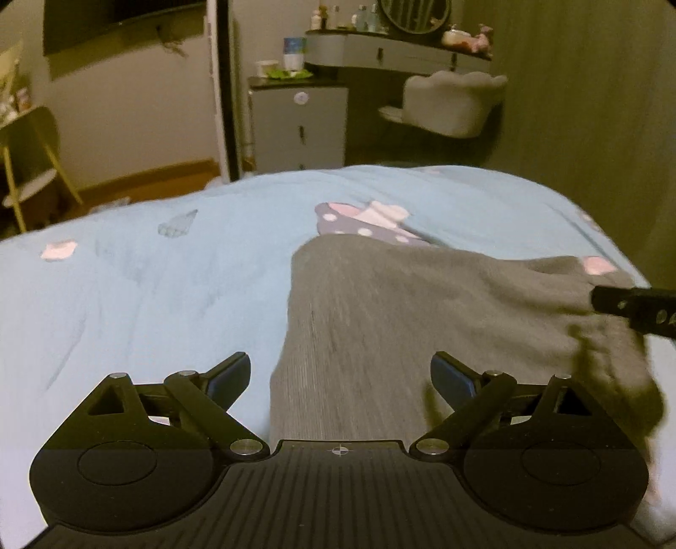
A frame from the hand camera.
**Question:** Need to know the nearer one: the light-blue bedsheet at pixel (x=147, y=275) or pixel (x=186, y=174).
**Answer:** The light-blue bedsheet at pixel (x=147, y=275) is closest.

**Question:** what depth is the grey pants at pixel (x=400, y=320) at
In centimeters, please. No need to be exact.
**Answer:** The camera is 22 centimeters from the grey pants at pixel (x=400, y=320).

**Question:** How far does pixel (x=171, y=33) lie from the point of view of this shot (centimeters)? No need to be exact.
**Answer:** It's 108 centimeters away.

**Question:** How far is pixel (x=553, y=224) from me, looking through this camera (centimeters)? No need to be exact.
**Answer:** 44 centimeters, roughly.

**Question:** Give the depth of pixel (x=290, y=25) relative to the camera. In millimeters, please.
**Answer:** Pixel (x=290, y=25) sits about 1198 millimeters away.

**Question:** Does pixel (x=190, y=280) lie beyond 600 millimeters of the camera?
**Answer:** No

